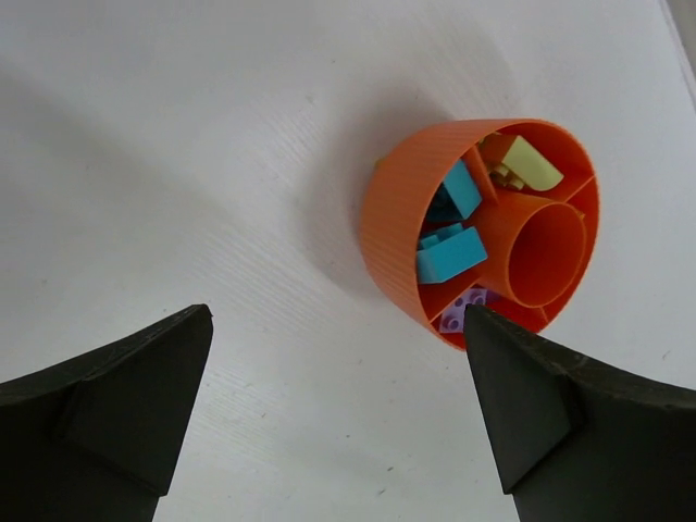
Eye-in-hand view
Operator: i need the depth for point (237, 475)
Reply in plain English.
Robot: Around 342 mm.
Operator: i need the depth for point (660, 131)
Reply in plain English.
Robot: Around 437 mm.
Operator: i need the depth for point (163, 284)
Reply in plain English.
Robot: Around 275 mm.
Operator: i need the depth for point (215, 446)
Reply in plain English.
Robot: Around 326 mm.
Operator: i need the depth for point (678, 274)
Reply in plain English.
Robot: Around 531 mm.
